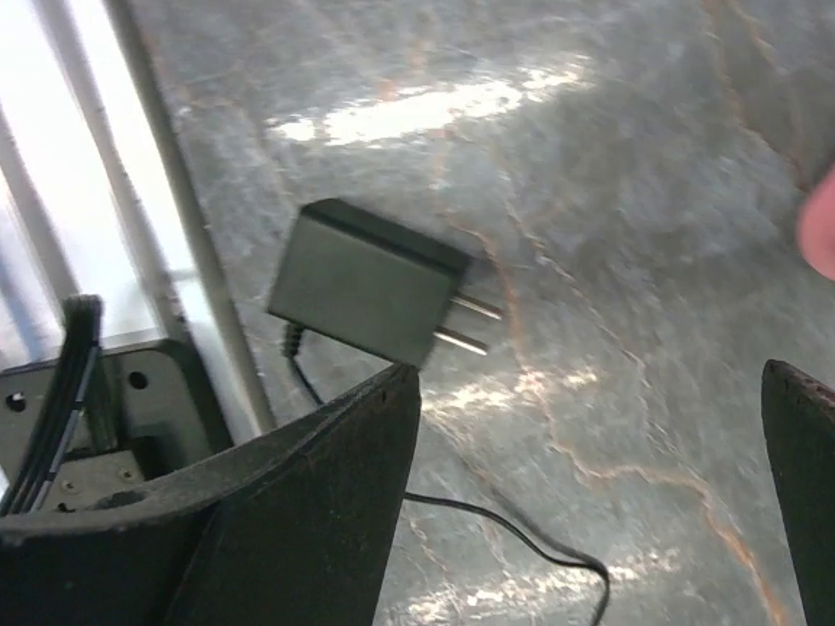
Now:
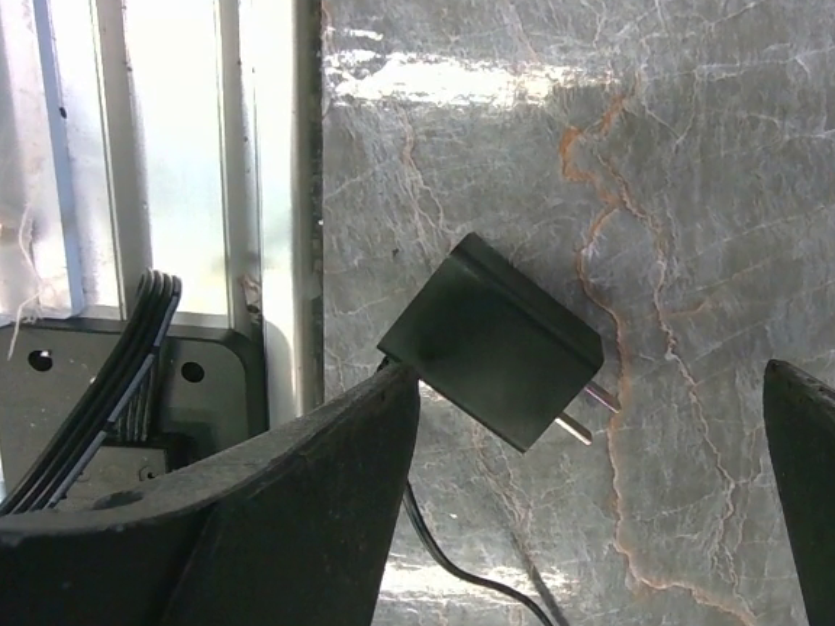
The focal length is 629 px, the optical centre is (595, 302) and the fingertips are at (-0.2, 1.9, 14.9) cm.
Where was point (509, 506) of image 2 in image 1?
[449, 434]
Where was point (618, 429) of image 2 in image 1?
[520, 340]
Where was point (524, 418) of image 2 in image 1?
[409, 341]
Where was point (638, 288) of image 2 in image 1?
[493, 206]
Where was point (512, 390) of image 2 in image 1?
[391, 319]
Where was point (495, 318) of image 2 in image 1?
[352, 258]
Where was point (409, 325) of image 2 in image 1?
[287, 286]
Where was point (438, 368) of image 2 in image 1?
[323, 317]
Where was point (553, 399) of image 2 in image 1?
[428, 316]
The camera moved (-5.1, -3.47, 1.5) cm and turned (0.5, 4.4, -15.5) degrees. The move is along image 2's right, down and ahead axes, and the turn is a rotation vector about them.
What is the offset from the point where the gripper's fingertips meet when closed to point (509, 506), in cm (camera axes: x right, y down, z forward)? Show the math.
Same point in image 1: (449, 434)
Lens distortion: small
With the camera's turn undone = (449, 434) rotated by (-0.5, -4.4, 15.5) degrees = (366, 391)
Disparity in x = 366 - 509 = -143 px
Pixels from centre = 366 - 595 = -229 px
Depth = (focal length · move right - pixels from centre · move ahead) / disparity = (629 · (-5.1) - (-229) · 1.5) / (-143) = (-3207.9 - (-343.5)) / (-143) = -2864.4 / (-143) = 20.0 cm
Right of the camera = (x - centre x) · depth / focal length = (509 - 595) · 20.0 / 629 = -2.7 cm
Down from the camera = (y - centre y) · depth / focal length = (506 - 302) · 20.0 / 629 = 6.5 cm
From the fingertips = (right, down, depth) - fingertips = (-2.7, 6.5, 20.0) - (-0.2, 1.9, 14.9) = (-2.5, 4.6, 5.1) cm
Would the fingertips close on that exact spot? no
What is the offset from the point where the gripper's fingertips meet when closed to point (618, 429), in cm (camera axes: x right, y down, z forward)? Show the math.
Same point in image 1: (520, 340)
Lens distortion: small
With the camera's turn undone = (520, 340) rotated by (-0.5, -4.4, 15.5) degrees = (463, 318)
Disparity in x = 463 - 618 = -155 px
Pixels from centre = 463 - 595 = -132 px
Depth = (focal length · move right - pixels from centre · move ahead) / disparity = (629 · (-5.1) - (-132) · 1.5) / (-155) = (-3207.9 - (-198)) / (-155) = -3009.9 / (-155) = 19.4 cm
Right of the camera = (x - centre x) · depth / focal length = (618 - 595) · 19.4 / 629 = 0.7 cm
Down from the camera = (y - centre y) · depth / focal length = (429 - 302) · 19.4 / 629 = 3.9 cm
From the fingertips = (right, down, depth) - fingertips = (0.7, 3.9, 19.4) - (-0.2, 1.9, 14.9) = (0.9, 2.0, 4.5) cm
Would the fingertips close on that exact spot? no
